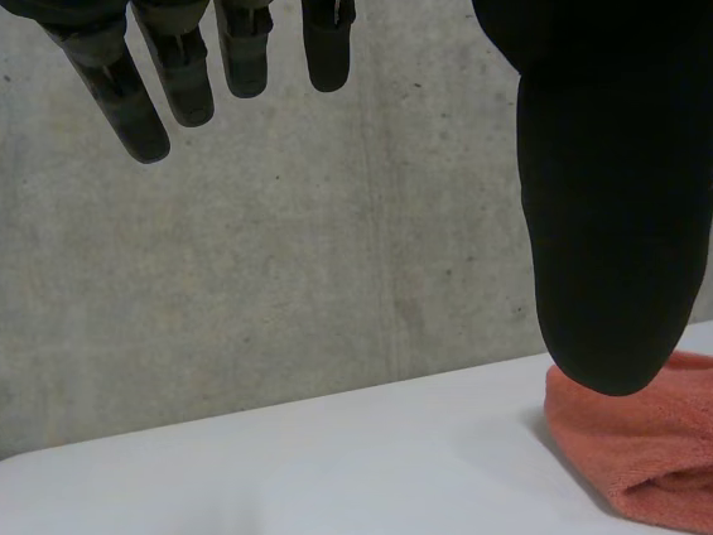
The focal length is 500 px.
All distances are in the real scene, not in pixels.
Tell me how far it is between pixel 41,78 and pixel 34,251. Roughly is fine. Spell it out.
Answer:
two hundred thirteen millimetres
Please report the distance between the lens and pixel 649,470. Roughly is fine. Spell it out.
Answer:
three hundred seventy-three millimetres
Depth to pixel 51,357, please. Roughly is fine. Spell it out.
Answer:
six hundred thirty-two millimetres
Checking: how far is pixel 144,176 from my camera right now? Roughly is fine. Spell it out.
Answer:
six hundred thirty-five millimetres
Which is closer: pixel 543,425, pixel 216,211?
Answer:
pixel 543,425
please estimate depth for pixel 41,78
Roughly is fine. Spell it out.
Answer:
five hundred ninety-six millimetres
